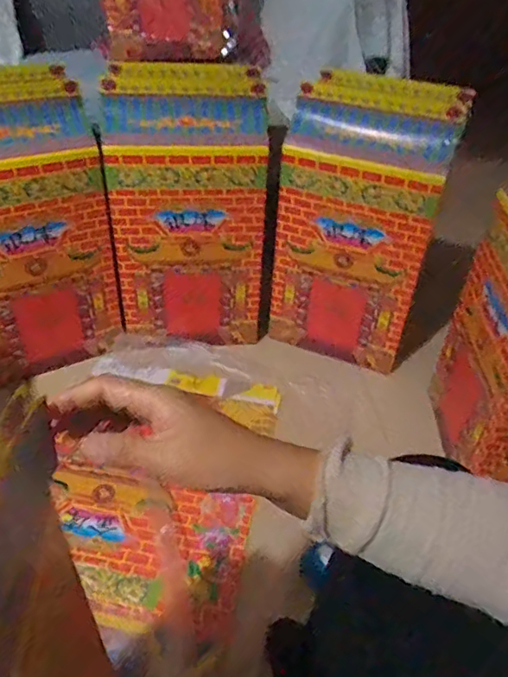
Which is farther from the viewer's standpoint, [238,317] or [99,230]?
[238,317]

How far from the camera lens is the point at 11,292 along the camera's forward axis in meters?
1.091

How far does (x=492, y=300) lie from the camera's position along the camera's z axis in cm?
94.1

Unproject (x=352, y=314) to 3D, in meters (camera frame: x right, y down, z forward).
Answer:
(0.229, -0.055, 1.236)

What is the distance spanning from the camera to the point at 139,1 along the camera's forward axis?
1435 millimetres

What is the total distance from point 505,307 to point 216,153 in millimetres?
612

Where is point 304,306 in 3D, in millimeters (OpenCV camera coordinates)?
(121, -76, 1279)

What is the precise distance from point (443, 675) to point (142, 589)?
18.55 inches

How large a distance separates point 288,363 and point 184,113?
590 millimetres

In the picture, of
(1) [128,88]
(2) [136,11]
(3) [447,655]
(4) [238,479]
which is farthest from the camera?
(2) [136,11]

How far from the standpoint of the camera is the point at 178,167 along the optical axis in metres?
1.043

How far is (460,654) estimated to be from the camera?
0.587 meters

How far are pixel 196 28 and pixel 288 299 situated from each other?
0.818 metres

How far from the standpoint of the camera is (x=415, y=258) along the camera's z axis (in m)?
1.088

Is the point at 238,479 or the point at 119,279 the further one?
the point at 119,279

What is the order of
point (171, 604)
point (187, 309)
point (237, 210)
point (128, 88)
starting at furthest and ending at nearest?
point (187, 309) > point (237, 210) > point (128, 88) > point (171, 604)

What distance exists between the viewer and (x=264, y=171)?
1.070 m

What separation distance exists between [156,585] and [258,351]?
0.596 meters

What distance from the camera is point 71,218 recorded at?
1.068 meters

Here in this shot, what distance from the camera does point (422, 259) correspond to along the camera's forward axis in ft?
3.539

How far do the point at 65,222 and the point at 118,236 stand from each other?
0.363 ft

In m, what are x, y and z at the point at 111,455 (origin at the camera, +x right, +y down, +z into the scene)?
(-0.096, 0.079, 0.359)

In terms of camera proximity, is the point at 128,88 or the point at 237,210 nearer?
the point at 128,88
